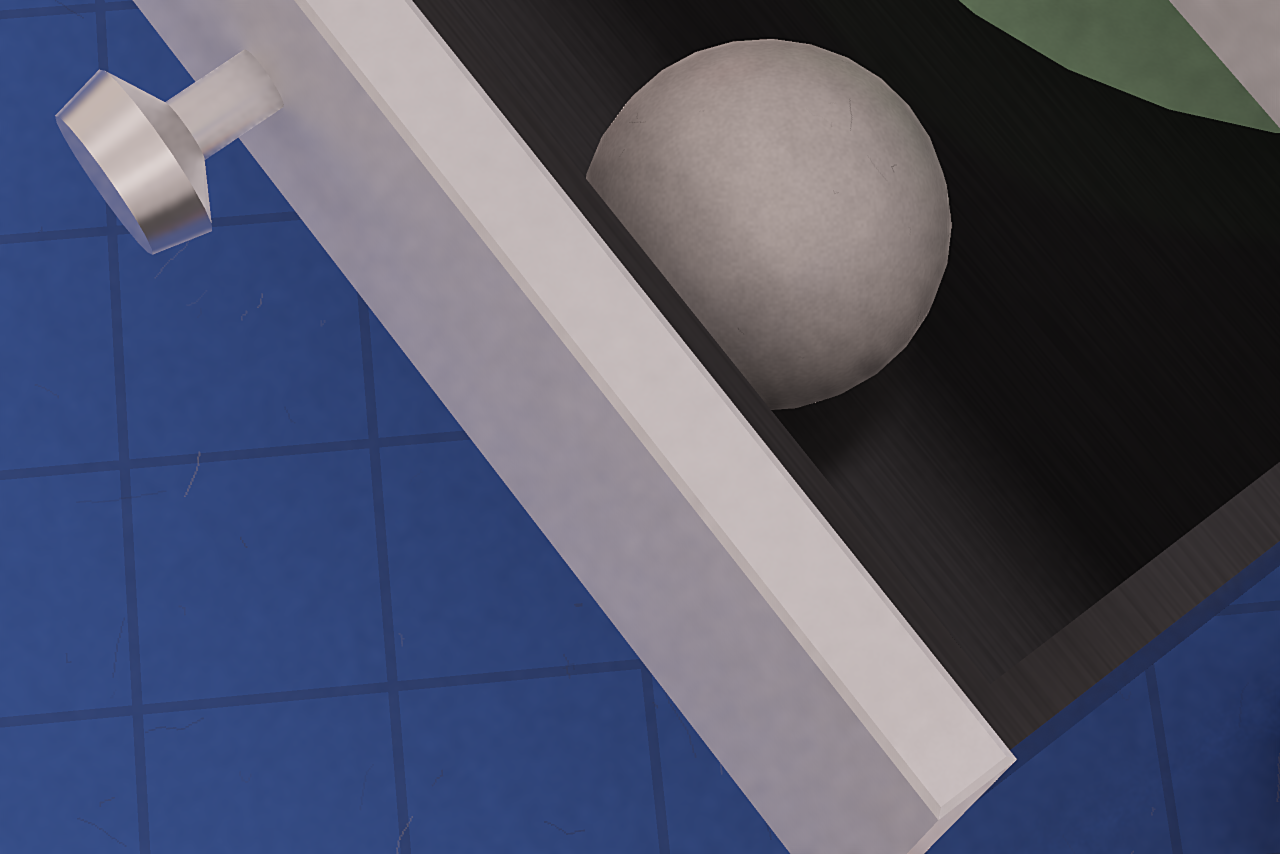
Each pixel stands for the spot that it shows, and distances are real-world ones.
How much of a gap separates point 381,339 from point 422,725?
0.082 metres

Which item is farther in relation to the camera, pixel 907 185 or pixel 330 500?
pixel 330 500

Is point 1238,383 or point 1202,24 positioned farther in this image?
point 1238,383

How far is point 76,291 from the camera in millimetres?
602

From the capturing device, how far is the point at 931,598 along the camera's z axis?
454 millimetres

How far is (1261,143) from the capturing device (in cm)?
47.7

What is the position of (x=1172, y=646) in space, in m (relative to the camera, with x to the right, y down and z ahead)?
(0.083, 0.034, 0.445)

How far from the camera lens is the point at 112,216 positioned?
0.607 metres

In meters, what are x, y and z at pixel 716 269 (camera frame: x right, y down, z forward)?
(0.011, -0.023, 0.414)

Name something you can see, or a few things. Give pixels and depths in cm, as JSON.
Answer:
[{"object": "ball", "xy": [783, 210], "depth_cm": 41.1}]

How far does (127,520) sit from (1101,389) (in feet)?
0.722

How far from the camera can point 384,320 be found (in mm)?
460

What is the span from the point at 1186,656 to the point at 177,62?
248 millimetres

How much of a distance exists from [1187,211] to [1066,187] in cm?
2.0

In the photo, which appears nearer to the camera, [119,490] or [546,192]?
[546,192]

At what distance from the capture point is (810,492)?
1.207 ft

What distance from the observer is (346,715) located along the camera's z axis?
0.579 m

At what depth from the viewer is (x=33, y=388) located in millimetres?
595
